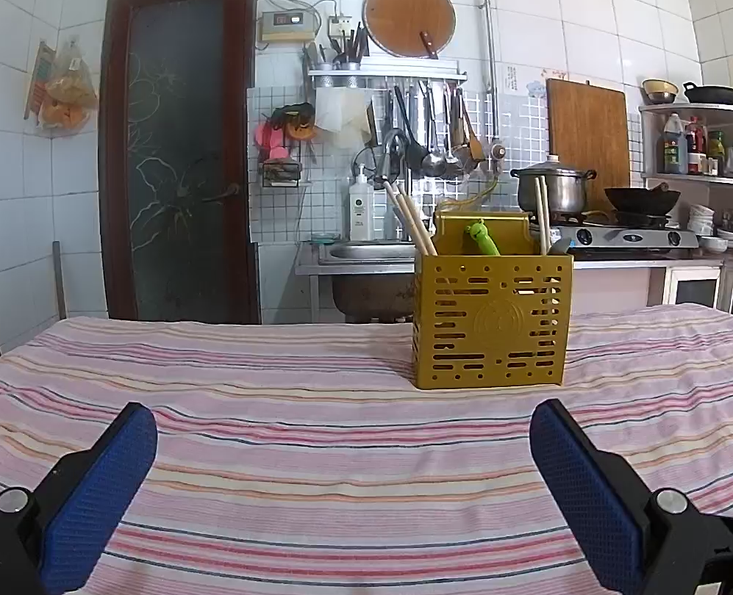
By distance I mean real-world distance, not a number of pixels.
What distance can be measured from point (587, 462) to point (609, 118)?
2.088 metres

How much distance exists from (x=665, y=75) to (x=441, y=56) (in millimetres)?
1229

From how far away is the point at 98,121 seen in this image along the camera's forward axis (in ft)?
4.923

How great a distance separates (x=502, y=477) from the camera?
0.910ft

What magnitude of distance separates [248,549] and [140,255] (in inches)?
67.19

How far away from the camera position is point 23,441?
0.262 meters

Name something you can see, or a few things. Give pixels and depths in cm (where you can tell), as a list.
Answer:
- striped tablecloth (326, 472): 28.8 cm
- pot (555, 185): 133.3 cm
- sink (370, 251)
- dark door (183, 150): 158.6 cm
- corner shelf (716, 142): 156.3 cm
- wok (639, 197): 139.8 cm

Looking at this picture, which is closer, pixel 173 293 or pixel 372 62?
pixel 372 62

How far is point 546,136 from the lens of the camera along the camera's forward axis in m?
1.698

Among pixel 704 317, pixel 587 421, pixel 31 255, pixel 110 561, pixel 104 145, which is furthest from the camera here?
pixel 104 145

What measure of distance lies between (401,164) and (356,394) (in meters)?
1.283

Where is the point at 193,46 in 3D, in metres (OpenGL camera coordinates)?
(-0.668, 0.983, -1.491)

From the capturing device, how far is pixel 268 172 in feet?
4.898

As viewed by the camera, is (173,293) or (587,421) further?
(173,293)

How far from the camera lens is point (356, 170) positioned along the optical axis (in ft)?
5.320

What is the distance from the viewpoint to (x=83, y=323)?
553 millimetres

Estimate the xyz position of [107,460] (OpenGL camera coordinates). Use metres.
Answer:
(-0.053, -0.034, -0.078)

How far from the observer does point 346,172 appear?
1639 millimetres
